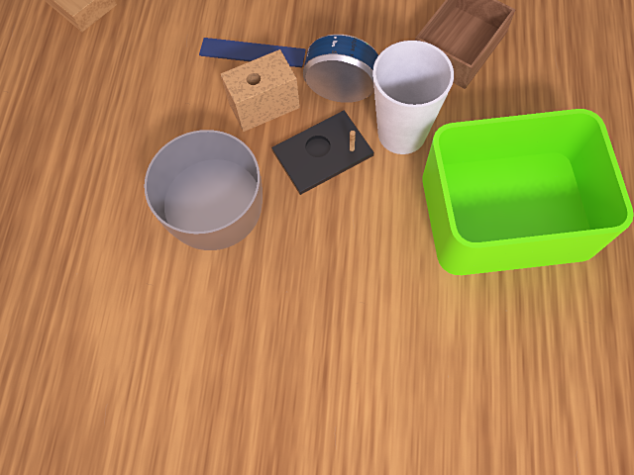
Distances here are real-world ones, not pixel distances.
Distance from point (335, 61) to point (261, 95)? 0.089 m
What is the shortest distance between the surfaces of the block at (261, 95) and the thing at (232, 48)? 0.021 m
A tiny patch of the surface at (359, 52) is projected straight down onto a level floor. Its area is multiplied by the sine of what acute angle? 63 deg
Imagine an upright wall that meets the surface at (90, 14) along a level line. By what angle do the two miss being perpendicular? 90 deg
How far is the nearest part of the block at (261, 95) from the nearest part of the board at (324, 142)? 0.034 m
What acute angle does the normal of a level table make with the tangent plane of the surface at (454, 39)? 90 deg
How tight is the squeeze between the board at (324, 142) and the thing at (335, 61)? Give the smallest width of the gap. 0.012 m
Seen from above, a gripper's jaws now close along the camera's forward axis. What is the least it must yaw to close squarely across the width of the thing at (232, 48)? 9 deg
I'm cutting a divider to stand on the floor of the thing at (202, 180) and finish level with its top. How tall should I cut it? 0.054 m
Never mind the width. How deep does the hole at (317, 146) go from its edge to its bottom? 0.006 m
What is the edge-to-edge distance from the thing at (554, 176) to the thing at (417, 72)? 0.016 m
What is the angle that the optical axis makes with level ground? 69 deg
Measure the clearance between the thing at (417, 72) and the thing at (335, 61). 0.016 m
